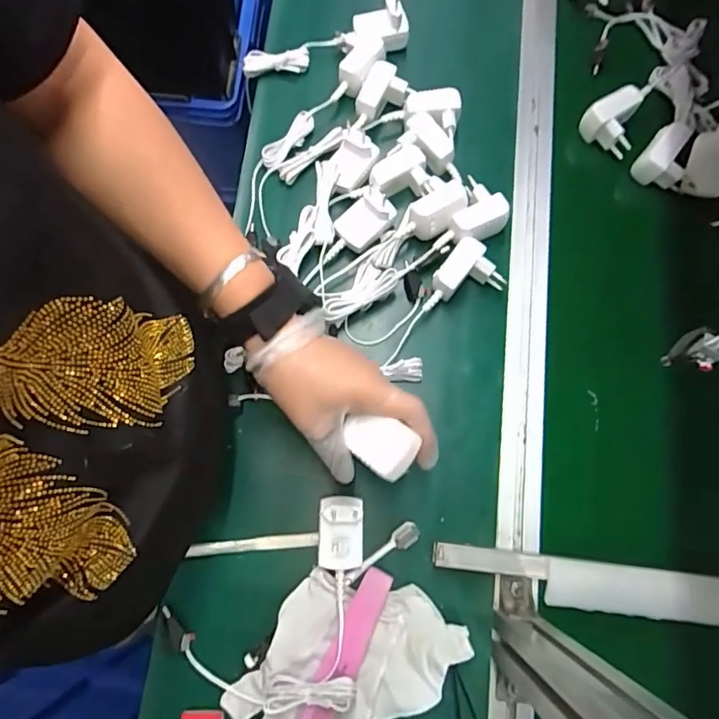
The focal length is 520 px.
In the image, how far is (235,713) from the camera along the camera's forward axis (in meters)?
0.446

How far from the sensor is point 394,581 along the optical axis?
469 millimetres

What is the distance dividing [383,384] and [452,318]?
0.656ft

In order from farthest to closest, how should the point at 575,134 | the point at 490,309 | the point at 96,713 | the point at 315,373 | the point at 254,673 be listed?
the point at 96,713 → the point at 575,134 → the point at 490,309 → the point at 254,673 → the point at 315,373

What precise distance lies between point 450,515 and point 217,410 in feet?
0.806

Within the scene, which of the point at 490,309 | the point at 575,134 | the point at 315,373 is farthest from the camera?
the point at 575,134

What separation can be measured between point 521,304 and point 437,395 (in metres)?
0.134

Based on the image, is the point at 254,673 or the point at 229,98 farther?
the point at 229,98

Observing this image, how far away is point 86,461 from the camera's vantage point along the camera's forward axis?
254 millimetres

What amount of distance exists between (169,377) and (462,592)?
332mm

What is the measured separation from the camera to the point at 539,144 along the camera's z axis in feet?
1.966

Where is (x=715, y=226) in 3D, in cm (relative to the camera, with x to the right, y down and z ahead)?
(37.8, -14.1, 55.4)

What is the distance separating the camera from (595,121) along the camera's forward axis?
0.571m

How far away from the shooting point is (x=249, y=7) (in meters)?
0.892

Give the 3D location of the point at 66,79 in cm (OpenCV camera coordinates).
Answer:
(-17.1, -16.3, 30.5)

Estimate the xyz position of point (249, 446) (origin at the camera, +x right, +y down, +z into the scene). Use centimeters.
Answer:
(-10.7, 8.4, 50.8)

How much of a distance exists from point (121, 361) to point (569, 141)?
1.904 ft

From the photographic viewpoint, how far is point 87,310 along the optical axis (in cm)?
23.1

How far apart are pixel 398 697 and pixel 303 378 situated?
296mm

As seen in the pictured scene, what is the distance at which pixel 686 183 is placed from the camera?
1.839ft

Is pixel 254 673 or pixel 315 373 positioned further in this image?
pixel 254 673

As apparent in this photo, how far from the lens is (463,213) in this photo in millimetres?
529

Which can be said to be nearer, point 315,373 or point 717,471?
point 315,373
